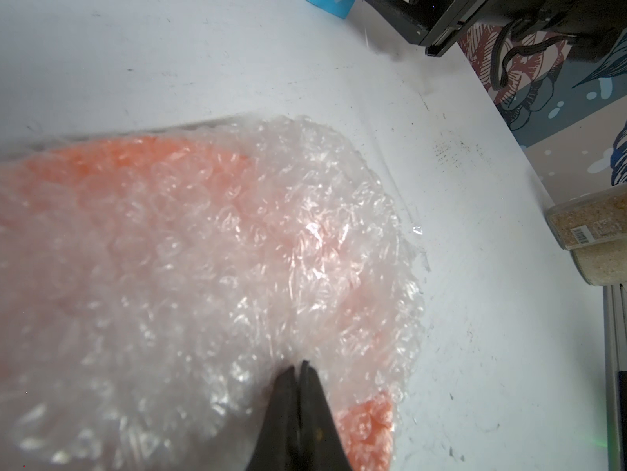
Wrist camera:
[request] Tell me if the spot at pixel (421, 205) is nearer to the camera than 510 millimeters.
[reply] yes
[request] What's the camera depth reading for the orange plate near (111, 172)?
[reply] 82 millimeters
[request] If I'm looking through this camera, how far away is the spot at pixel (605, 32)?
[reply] 176 millimeters
